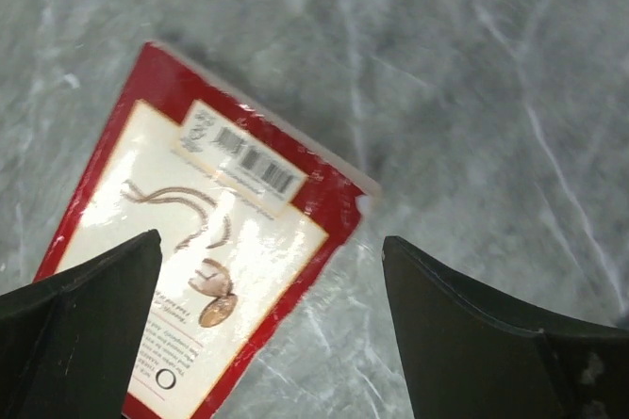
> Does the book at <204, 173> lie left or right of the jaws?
With the gripper as reference, the book at <204, 173> sits to the left.
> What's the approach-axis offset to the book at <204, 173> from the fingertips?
The approach depth from the fingertips to the book at <204, 173> is about 0.050 m.
